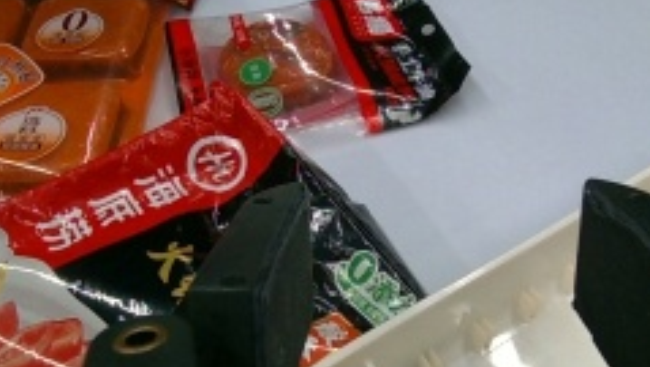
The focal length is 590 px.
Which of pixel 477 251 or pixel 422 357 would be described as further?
pixel 477 251

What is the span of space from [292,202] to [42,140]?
234 mm

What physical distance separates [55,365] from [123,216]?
62mm

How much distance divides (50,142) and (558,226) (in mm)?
230

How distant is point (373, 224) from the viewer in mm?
250

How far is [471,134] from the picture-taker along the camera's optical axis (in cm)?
31.0

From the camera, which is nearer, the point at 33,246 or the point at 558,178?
the point at 33,246

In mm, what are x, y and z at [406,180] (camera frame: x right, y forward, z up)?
(41, 293, 1)

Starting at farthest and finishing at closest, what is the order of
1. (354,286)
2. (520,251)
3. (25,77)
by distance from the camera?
1. (25,77)
2. (354,286)
3. (520,251)

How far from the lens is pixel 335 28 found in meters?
0.34

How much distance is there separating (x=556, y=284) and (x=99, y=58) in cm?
25.9

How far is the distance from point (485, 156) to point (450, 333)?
4.59 inches

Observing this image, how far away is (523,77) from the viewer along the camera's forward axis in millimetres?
334

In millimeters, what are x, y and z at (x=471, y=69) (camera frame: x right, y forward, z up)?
(87, 340, 67)

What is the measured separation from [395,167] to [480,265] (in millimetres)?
68

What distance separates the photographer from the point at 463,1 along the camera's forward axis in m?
0.38

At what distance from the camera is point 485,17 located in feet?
1.21

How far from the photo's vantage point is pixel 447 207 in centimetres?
28.2

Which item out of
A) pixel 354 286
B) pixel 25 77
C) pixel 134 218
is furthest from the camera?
pixel 25 77

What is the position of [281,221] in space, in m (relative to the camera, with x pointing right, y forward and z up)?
(-0.006, 0.089, -0.006)

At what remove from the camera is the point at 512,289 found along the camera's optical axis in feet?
0.72

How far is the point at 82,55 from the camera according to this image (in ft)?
1.09

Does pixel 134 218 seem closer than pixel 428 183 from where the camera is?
Yes
